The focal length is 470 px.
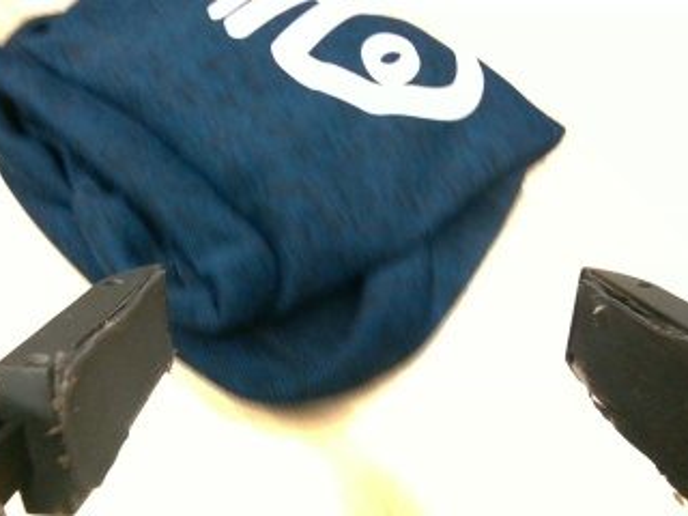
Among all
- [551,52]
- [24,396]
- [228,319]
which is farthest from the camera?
[551,52]

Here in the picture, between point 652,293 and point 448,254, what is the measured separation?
0.090m

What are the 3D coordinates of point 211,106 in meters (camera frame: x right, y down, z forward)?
(-0.047, -0.054, 0.165)

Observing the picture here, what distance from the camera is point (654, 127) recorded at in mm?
229

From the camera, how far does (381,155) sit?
0.532 ft

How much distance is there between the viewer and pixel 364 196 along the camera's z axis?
156mm

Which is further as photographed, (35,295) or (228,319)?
(35,295)

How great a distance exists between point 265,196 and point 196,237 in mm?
26

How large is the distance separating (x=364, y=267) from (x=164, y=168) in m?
0.076

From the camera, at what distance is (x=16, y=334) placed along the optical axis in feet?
0.537

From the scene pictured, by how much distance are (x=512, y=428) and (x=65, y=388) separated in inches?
5.56

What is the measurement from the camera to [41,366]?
0.059m

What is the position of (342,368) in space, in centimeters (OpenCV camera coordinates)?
(-0.1, 3.6, 15.2)

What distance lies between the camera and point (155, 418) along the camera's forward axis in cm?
15.4

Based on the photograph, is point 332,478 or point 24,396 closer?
point 24,396

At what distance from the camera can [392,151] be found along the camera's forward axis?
16.3 cm

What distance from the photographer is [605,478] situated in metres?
0.152
